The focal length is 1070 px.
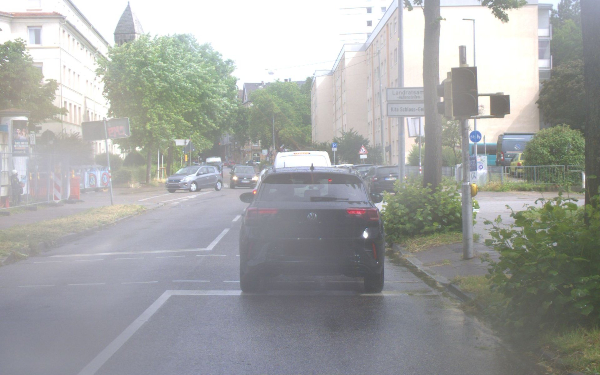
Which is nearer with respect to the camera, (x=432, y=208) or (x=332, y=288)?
(x=332, y=288)

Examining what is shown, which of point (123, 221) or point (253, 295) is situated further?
point (123, 221)

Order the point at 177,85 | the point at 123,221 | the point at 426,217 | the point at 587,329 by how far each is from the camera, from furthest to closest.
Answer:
the point at 177,85 → the point at 123,221 → the point at 426,217 → the point at 587,329

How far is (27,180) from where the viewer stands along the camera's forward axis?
43.5 m

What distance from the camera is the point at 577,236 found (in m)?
9.01

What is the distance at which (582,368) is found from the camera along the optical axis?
7724 millimetres

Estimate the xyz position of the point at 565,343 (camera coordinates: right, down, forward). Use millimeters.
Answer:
(2150, 1276, 8594)

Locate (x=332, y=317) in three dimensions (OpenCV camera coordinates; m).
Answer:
(0.40, 1.53, 12.28)

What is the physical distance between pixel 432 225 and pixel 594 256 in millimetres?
11007

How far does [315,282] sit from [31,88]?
40.7 m

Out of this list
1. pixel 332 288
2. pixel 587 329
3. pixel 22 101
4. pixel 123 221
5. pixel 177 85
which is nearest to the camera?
pixel 587 329

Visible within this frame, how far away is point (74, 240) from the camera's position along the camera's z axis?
2365cm

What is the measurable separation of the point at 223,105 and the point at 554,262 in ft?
226

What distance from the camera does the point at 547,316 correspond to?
29.4ft

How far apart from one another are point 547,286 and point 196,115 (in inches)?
2757

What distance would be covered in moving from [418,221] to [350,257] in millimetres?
8122

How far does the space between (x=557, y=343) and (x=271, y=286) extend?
4458 millimetres

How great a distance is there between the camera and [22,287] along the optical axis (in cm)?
1450

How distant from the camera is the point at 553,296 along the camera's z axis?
896 centimetres

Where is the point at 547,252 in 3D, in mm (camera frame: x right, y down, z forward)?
(2123, 585, 9125)

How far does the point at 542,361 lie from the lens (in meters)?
8.59

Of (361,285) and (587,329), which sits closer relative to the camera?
(587,329)

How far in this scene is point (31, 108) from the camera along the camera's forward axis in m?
51.9
